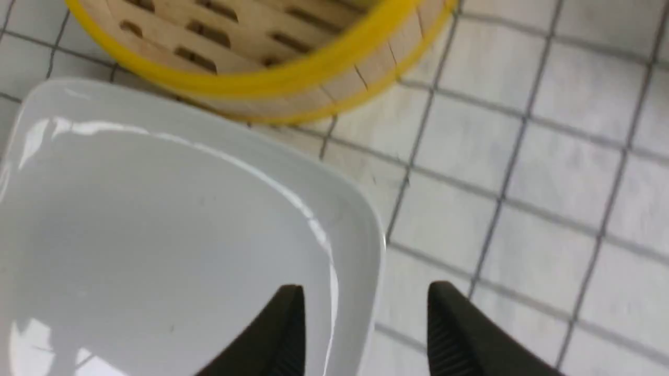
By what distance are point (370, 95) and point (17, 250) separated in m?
0.234

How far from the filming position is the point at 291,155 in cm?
24.3

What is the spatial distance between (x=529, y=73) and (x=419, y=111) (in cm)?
5.8

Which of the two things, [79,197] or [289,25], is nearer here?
[289,25]

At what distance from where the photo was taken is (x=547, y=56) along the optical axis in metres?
0.242

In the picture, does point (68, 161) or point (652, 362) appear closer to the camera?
point (652, 362)

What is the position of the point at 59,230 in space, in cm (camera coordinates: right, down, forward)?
(-17.4, 2.1, 29.1)

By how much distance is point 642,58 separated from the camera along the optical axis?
23.2 centimetres

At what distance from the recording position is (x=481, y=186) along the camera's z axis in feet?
0.801

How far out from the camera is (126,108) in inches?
10.77

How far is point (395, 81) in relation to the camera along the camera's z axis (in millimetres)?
259

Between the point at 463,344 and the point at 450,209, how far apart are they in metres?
0.164

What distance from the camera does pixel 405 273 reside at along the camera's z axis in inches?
9.80

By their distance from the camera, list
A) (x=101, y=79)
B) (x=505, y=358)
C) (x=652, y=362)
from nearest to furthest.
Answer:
(x=505, y=358) < (x=652, y=362) < (x=101, y=79)

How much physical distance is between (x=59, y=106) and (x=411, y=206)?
215mm

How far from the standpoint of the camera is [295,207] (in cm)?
25.1

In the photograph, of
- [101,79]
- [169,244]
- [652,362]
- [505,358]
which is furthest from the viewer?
[101,79]

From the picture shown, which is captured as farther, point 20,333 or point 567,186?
point 20,333

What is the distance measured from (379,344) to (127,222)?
16.3 centimetres

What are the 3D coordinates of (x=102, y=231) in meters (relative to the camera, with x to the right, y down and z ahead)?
(-0.144, 0.021, 0.285)

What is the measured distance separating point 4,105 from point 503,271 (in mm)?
333

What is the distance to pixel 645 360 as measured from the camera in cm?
22.2

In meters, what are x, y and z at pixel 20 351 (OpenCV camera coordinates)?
(-0.198, 0.095, 0.290)
